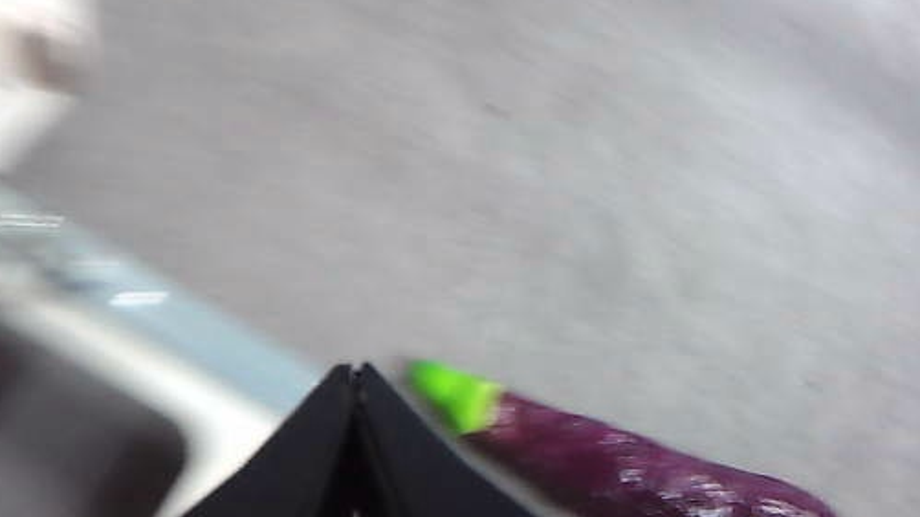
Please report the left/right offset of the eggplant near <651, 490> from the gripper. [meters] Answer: 0.106 meters right.
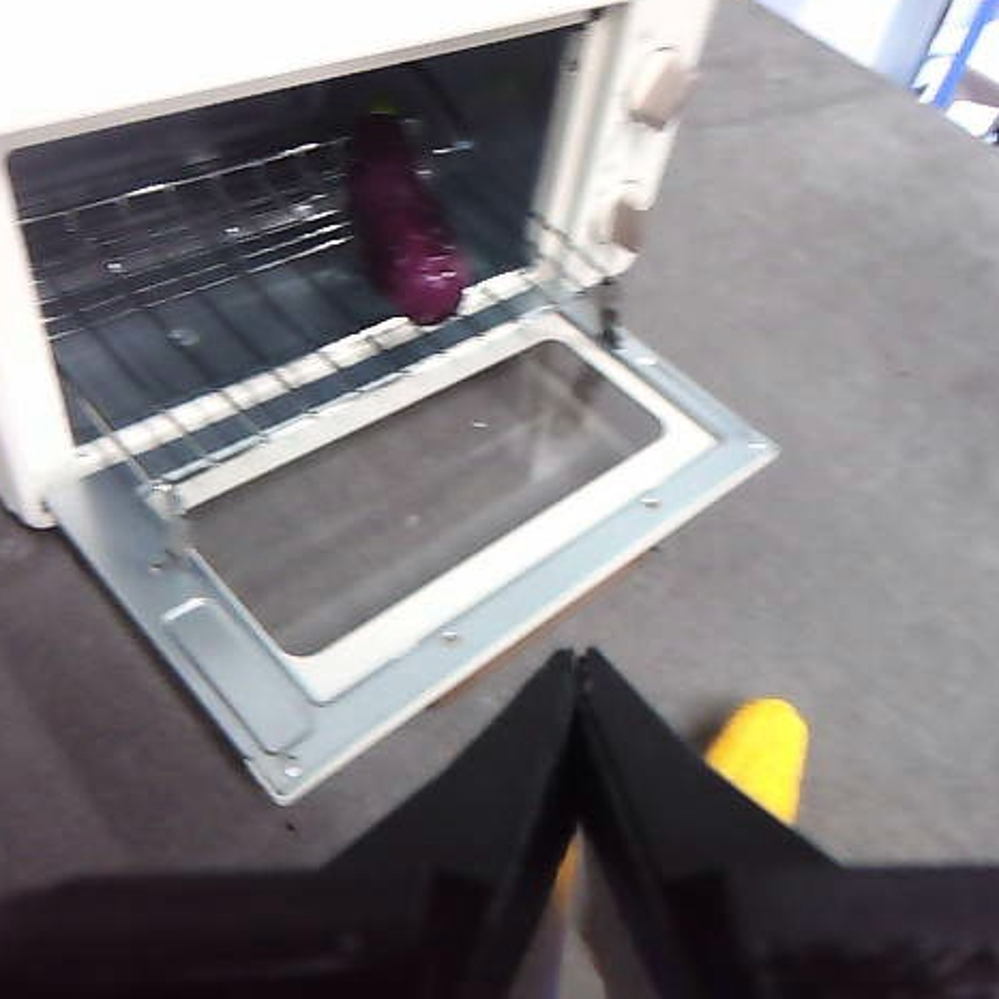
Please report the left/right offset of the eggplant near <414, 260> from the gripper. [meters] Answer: 0.075 meters left.
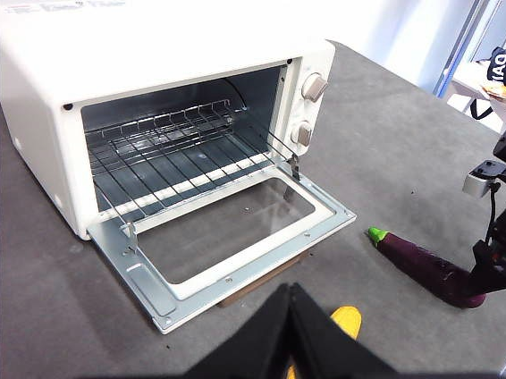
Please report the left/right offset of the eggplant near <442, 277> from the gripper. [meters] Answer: 0.194 meters right.
